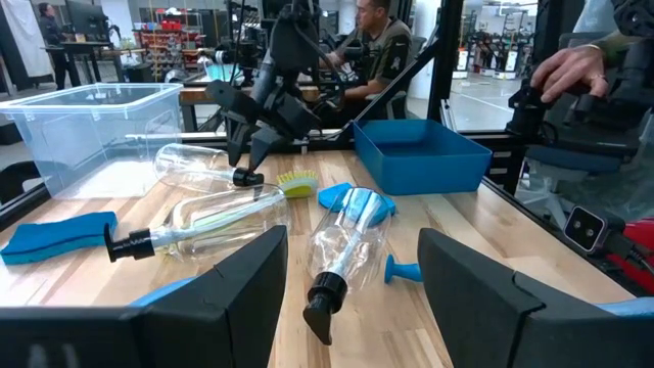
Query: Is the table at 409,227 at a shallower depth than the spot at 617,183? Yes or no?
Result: Yes.
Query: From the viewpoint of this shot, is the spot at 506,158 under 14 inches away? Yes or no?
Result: No.
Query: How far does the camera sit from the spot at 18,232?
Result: Around 40.4 centimeters.
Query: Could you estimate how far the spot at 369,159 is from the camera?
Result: Around 63.4 centimeters.
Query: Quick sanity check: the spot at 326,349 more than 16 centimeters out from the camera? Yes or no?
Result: Yes.
